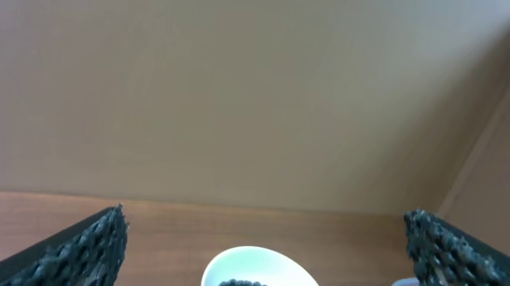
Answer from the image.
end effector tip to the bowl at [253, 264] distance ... 38.8 cm
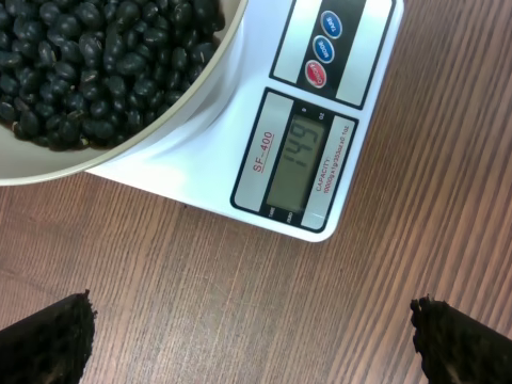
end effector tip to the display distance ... 10.8 cm
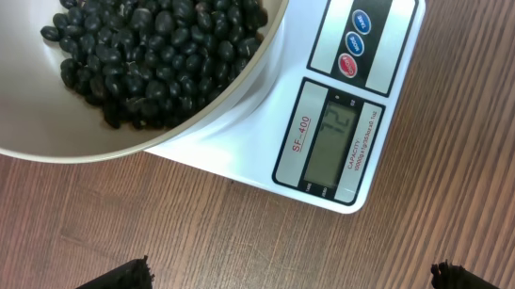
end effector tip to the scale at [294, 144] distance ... 10.6 cm
